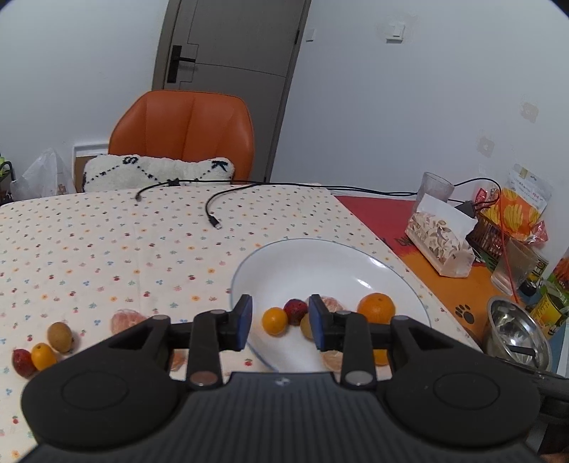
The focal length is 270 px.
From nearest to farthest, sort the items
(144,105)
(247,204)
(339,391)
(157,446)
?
1. (157,446)
2. (339,391)
3. (247,204)
4. (144,105)

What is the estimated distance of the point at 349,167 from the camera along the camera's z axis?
118.2cm

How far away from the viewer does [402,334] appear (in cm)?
8.1

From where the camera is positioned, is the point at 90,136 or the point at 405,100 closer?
the point at 405,100

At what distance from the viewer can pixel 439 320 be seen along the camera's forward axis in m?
0.29

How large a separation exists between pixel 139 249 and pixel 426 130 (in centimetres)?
94.7

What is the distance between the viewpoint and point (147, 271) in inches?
10.59

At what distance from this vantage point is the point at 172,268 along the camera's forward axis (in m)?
0.28

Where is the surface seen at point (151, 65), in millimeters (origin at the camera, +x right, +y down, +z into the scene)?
(-747, -982, 1136)

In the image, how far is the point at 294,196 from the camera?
519 mm

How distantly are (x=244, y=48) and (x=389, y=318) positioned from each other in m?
1.66

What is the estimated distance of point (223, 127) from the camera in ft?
2.45

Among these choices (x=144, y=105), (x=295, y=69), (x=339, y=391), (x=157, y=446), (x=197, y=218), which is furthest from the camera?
(x=295, y=69)

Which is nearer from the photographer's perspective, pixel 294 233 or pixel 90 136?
pixel 294 233

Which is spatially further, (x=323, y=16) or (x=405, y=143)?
(x=323, y=16)

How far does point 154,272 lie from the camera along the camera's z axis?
27.0cm

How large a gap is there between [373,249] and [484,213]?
44.1cm

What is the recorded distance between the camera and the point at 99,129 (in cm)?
119.0

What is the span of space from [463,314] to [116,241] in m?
0.50

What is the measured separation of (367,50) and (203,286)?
1.24 meters

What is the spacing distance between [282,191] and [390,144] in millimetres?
667

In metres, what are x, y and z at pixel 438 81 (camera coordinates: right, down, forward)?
(0.553, -0.559, 0.698)

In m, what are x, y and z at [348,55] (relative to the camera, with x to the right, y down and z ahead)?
(0.330, -0.911, 1.066)
